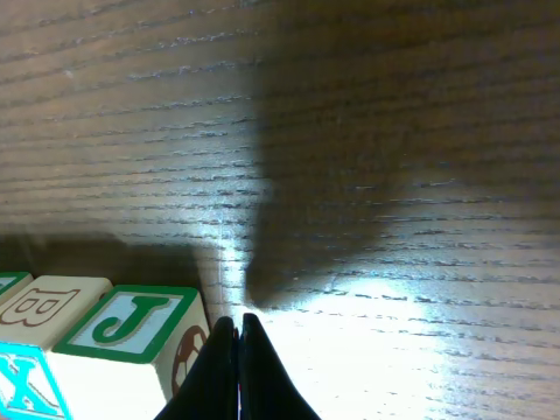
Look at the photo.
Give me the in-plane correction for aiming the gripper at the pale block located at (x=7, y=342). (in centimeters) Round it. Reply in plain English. 6 cm to the left and 0 cm up to line up with the pale block located at (x=7, y=342).
